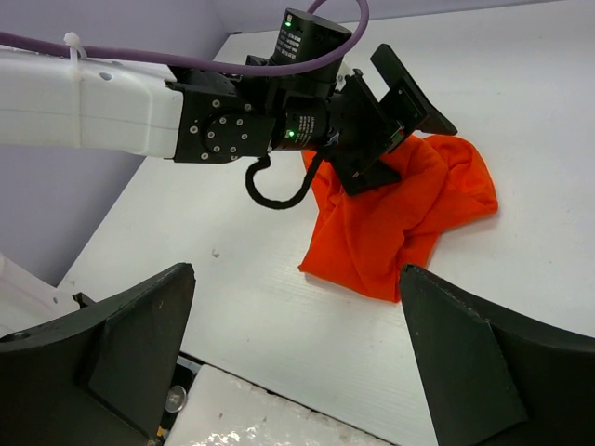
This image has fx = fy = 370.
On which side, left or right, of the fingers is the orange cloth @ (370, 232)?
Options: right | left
right
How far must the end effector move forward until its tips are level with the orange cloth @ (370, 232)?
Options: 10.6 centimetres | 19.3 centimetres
19.3 centimetres
